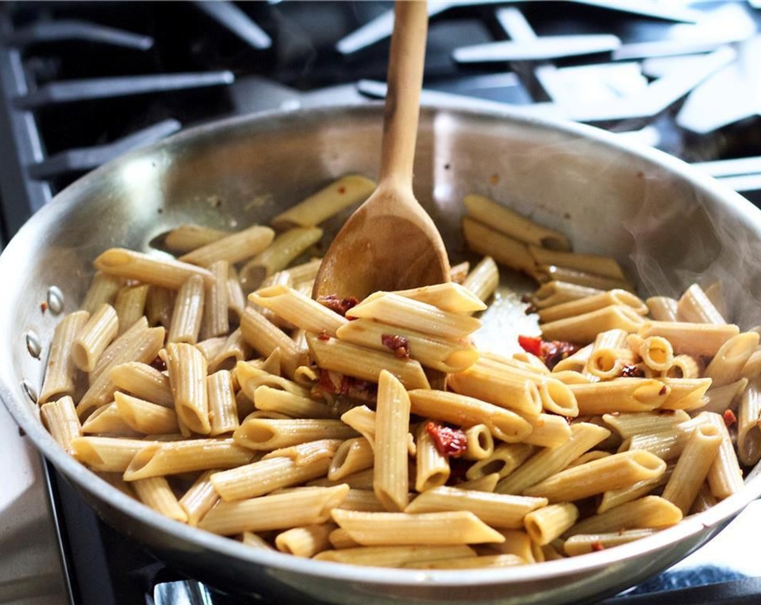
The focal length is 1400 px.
For my lab report, what is the width of the penne pasta at [415, 528] (inches)? Digits only. Answer: 0.4
How long is it, the penne pasta at [415, 528] (inches)? Digits only. Answer: 2.0
